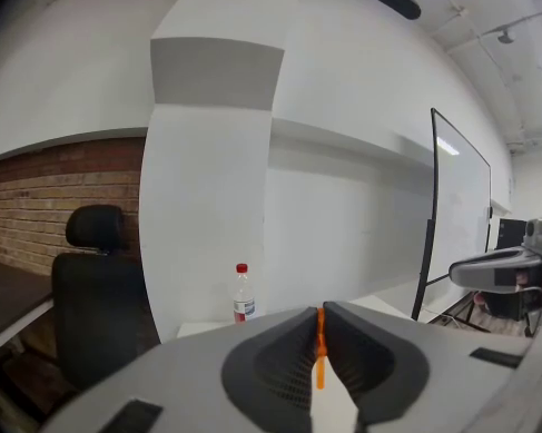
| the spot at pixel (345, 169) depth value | 0.745 m |
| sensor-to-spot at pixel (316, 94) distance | 0.555 m |
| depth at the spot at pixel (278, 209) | 0.703 m |
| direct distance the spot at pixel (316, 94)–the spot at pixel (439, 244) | 0.849 m |
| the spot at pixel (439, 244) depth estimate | 0.517 m |
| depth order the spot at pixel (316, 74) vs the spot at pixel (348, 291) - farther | the spot at pixel (348, 291) |
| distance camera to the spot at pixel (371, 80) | 0.595 m |
